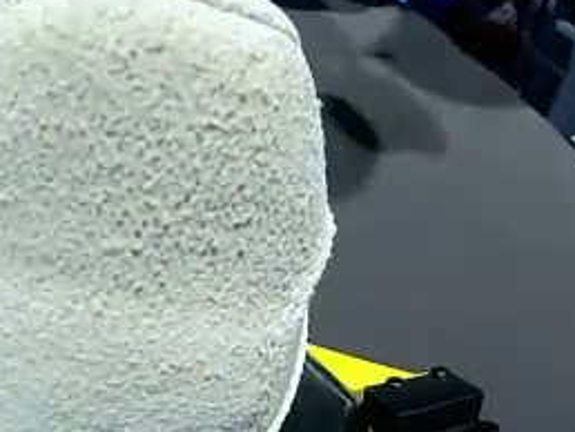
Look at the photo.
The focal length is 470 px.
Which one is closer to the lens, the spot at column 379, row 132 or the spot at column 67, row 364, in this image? The spot at column 67, row 364
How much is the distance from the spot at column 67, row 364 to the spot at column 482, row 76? 44.2 centimeters
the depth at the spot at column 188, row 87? 4.8 centimeters
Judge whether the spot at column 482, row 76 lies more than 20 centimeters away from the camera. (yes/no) Yes
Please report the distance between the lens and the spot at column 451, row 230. 23.0 centimeters
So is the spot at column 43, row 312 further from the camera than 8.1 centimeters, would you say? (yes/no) No
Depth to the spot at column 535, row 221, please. 25.5 centimeters
